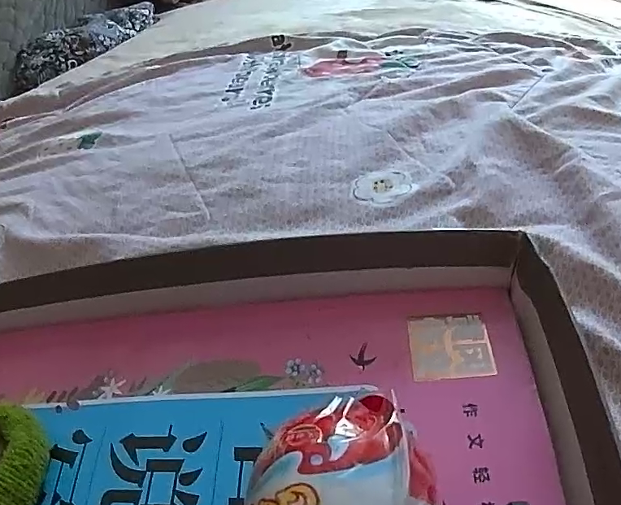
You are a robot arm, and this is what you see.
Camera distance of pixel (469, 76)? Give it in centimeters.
41.2 centimeters, roughly.
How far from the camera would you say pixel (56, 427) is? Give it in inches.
The depth is 7.2 inches.
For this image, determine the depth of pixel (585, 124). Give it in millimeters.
329 millimeters from the camera.
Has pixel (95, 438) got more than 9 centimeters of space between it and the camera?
yes
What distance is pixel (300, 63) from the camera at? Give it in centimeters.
It's roughly 50.7 centimeters from the lens.
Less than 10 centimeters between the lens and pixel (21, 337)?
no
